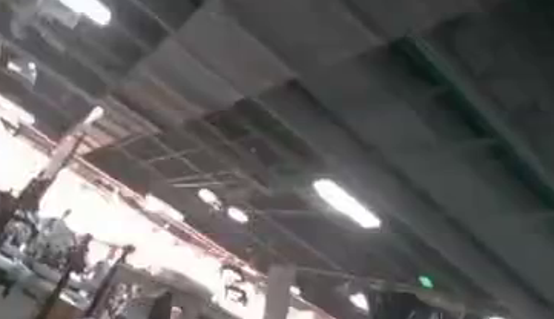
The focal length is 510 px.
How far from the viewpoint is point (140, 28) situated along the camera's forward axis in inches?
231.93

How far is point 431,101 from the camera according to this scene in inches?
189.84

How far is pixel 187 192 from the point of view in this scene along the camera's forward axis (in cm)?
830.6

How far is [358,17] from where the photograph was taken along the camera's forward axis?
364.3 centimetres

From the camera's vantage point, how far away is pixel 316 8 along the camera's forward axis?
3785 millimetres

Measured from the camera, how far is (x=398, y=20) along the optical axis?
3.47 m

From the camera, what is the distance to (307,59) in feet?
14.11

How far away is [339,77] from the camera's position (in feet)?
16.23
